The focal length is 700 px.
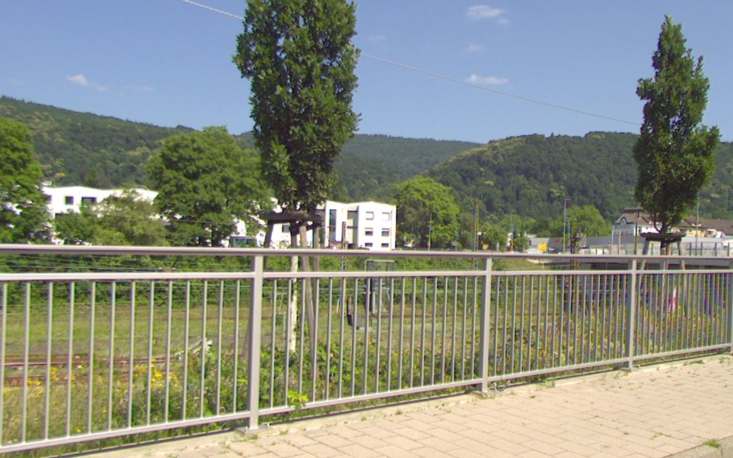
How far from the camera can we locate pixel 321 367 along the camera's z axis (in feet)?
25.6

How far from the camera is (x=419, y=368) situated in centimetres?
830

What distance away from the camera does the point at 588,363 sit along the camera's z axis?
24.6ft

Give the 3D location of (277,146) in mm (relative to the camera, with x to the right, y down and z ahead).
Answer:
(-883, -789, 7146)

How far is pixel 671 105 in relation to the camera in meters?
11.5

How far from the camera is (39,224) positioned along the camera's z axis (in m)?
75.5

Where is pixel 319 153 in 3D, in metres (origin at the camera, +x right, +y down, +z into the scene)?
(-0.48, -0.74, 7.30)

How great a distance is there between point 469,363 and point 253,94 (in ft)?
11.8

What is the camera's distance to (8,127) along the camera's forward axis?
7603 centimetres

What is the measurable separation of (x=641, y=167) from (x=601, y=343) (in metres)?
4.22

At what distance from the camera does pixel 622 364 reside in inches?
320

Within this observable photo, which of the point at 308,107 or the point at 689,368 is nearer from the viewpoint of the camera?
the point at 308,107

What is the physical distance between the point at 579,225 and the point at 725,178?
34049 millimetres

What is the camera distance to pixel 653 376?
750 centimetres

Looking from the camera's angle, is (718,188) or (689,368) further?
(718,188)

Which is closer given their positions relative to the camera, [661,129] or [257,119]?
[257,119]

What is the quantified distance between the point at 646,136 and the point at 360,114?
6.35 m

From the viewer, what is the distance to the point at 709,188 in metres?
11.7

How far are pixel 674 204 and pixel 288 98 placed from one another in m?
7.34

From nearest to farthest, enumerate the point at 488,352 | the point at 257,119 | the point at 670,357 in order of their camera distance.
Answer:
the point at 257,119 < the point at 488,352 < the point at 670,357

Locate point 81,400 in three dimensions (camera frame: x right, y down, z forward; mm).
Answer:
(-14338, 8315, 35546)

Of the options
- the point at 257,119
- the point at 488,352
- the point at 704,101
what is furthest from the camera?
the point at 704,101

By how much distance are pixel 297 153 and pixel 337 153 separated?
430mm
